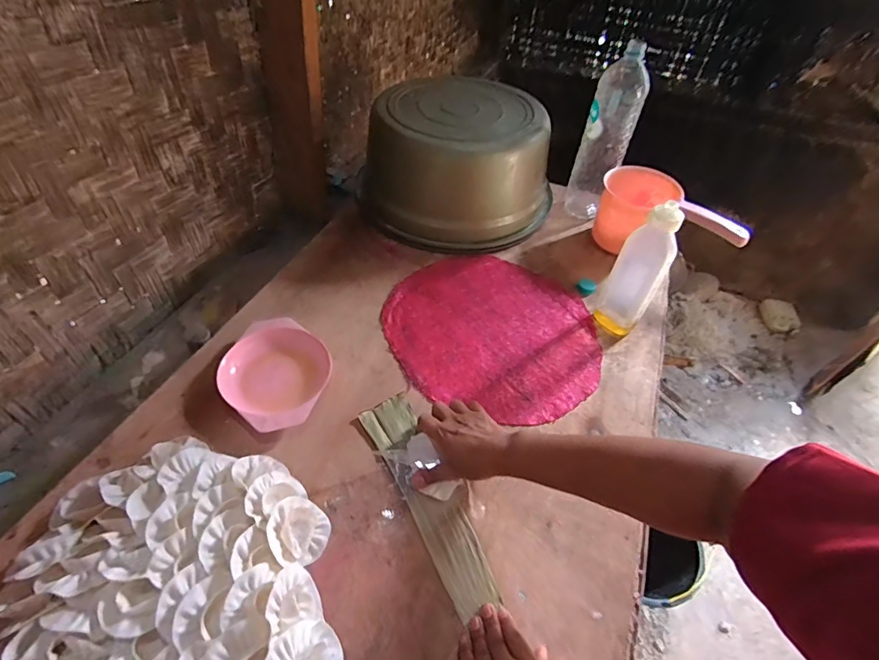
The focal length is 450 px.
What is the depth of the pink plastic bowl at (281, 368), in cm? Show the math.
Edge pixels: (313, 335), (240, 416)
Real size ~ 15.3 cm
Size in pixels = sqrt((313 - 240)**2 + (416 - 335)**2) = 109 px
Depth = focal length * real size / size in pixels = 450 * 15.3 / 109 = 63.2 cm
